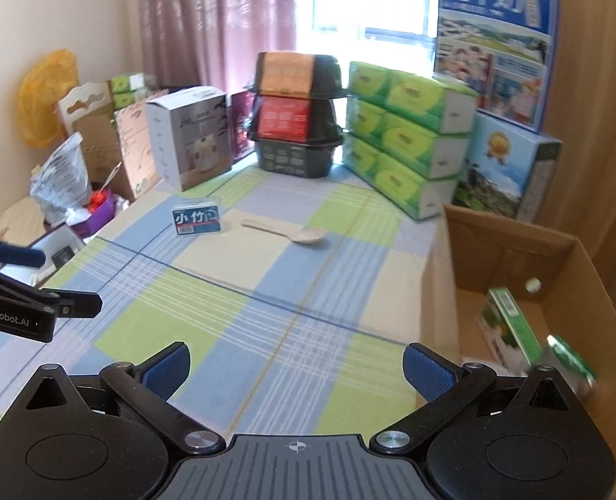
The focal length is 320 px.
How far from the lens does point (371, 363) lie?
0.352m

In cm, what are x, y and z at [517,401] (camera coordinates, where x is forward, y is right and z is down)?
(6.2, 5.2, 3.6)

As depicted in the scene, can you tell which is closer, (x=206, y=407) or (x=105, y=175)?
(x=206, y=407)

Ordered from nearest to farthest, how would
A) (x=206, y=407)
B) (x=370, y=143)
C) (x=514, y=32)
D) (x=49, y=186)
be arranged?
(x=206, y=407) → (x=514, y=32) → (x=370, y=143) → (x=49, y=186)

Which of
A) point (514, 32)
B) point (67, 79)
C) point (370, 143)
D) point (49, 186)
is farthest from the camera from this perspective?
point (67, 79)

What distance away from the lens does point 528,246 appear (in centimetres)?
36.3

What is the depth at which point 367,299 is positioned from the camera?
0.428m

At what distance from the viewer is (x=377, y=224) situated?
56.2 centimetres

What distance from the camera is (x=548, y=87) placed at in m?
0.389

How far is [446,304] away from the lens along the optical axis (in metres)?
0.273

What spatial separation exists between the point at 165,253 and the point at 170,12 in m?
1.705

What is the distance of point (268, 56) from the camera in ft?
1.820

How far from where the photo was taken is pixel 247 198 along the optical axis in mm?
619

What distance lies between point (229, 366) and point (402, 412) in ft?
0.640

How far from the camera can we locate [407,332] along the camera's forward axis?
15.18 inches

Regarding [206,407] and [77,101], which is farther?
[77,101]

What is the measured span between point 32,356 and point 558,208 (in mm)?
1035

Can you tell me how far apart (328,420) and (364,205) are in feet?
1.341

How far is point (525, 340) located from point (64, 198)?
1.379 meters

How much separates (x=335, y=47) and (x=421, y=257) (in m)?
1.409

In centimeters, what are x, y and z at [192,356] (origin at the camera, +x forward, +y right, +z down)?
(35.0, -13.4, 12.2)

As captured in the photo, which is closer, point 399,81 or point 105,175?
point 399,81

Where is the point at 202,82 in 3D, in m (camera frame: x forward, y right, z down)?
(1.516, -0.546, -0.898)
